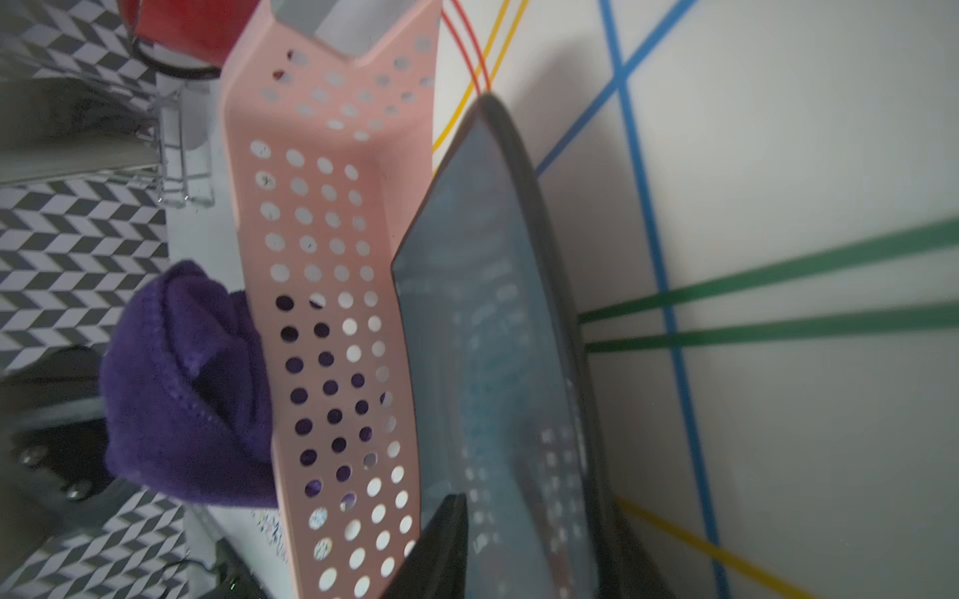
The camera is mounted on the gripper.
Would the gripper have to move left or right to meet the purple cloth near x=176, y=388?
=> left
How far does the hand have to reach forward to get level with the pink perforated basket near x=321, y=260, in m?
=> 0.11
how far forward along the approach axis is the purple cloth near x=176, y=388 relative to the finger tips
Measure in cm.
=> 4
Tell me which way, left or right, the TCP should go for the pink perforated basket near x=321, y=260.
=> left
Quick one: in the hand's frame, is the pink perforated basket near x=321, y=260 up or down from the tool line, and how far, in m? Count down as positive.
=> -0.03
